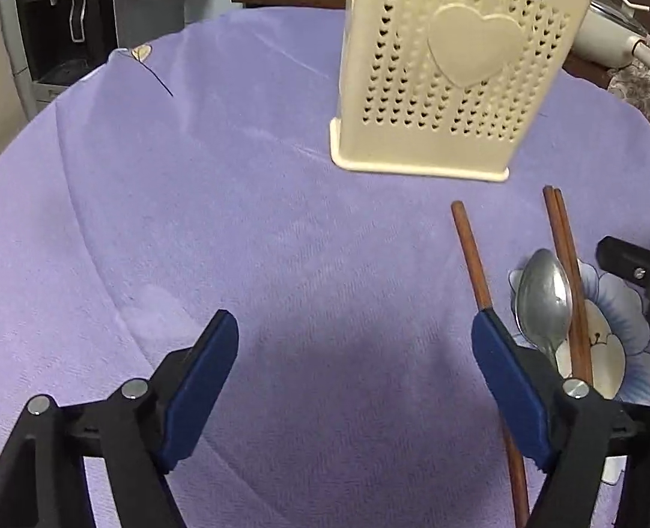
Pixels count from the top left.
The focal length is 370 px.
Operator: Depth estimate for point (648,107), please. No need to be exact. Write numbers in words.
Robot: four hundred seventy-nine millimetres
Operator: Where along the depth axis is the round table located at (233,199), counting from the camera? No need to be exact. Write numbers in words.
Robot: two hundred ten millimetres
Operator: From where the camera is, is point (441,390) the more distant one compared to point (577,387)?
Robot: yes
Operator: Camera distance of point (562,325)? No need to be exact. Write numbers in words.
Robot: one hundred sixty-one millimetres
